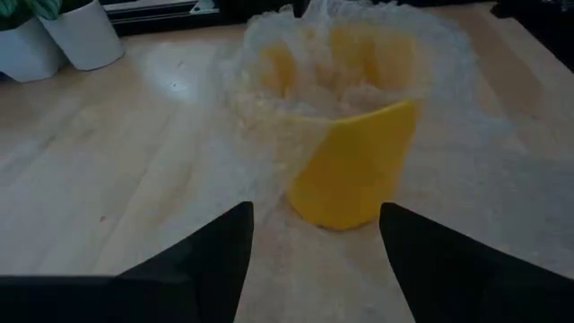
Please report the distance between the lens and pixel 131,151.
~10.8 inches

depth from camera for pixel 40,51
~15.3 inches

Pixel 160,179 or pixel 442,187, which one's closer?
pixel 442,187

Am I right that pixel 143,150 is closer to the camera than pixel 451,248, or not? Reply YES or NO.
NO

Estimate how far pixel 131,151 lies from pixel 442,187 in the physical scene.
~10.6 inches

